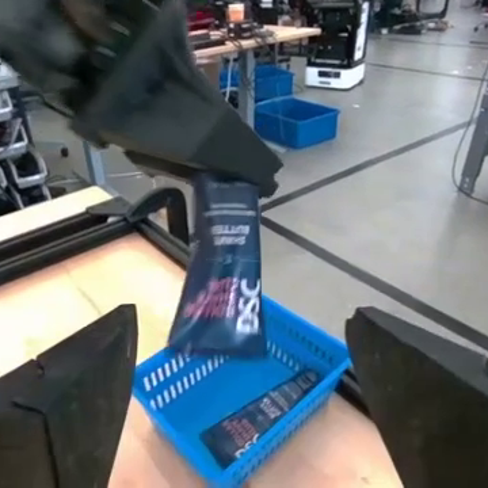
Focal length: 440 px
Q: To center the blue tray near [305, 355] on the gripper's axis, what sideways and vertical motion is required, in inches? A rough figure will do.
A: It's 3 inches right and 6 inches down.
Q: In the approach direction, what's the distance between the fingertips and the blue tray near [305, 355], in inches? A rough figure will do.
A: Around 9 inches forward.
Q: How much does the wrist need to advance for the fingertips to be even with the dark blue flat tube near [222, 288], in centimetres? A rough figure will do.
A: 5 centimetres or so.
